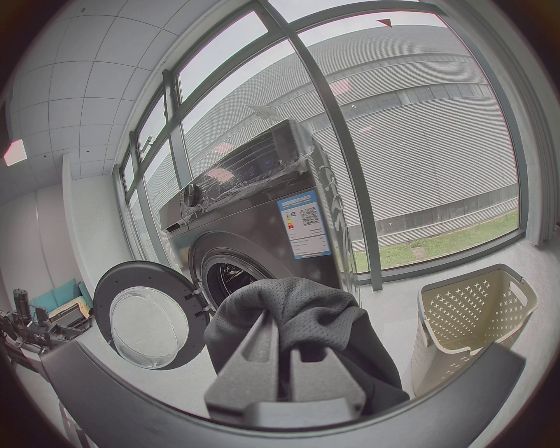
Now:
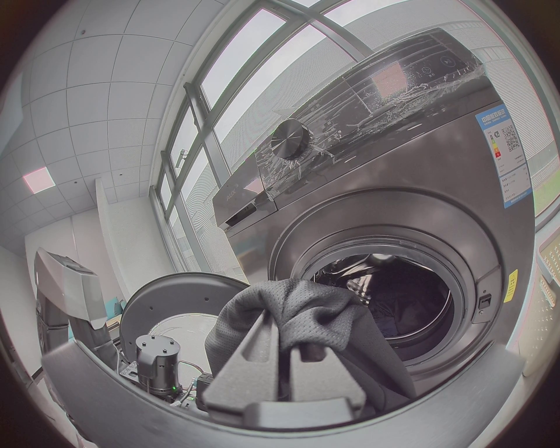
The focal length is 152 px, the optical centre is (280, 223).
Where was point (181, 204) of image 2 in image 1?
[143, 187]
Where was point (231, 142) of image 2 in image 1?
[194, 135]
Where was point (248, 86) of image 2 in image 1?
[218, 89]
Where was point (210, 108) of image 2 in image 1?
[181, 101]
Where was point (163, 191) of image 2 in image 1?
[126, 172]
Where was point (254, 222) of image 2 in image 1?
[180, 233]
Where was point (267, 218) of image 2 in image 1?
[185, 233]
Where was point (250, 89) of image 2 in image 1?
[219, 92]
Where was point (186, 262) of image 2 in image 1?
[142, 244]
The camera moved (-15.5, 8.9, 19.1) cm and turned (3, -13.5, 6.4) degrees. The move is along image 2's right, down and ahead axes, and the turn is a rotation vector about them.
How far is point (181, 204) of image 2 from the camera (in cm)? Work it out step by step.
Same point in image 1: (143, 187)
Lens distortion: too large to triangulate
Estimated depth ≈ 240.1 cm
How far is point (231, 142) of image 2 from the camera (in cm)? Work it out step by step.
Same point in image 1: (194, 135)
Lens distortion: too large to triangulate
Estimated depth ≈ 135.1 cm
